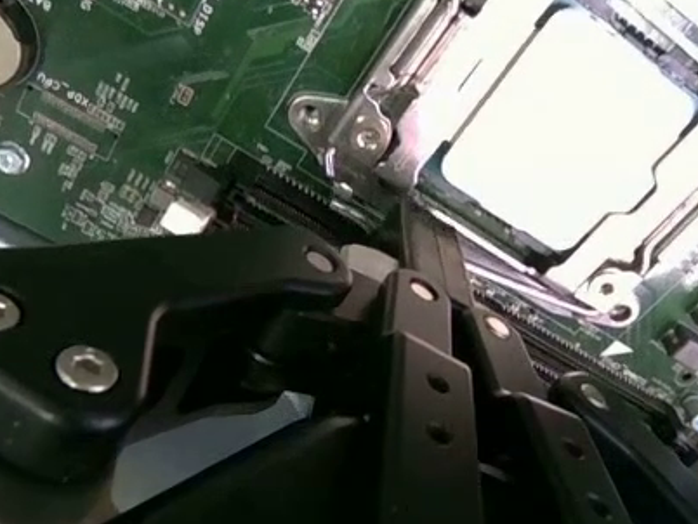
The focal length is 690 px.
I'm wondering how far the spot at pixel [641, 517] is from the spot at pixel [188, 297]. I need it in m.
0.07 m
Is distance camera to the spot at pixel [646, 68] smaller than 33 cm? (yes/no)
yes
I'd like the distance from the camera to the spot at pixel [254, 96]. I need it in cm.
15 cm
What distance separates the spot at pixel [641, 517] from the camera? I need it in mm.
101 mm
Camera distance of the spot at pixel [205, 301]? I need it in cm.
9 cm
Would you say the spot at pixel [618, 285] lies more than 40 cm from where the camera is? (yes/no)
no
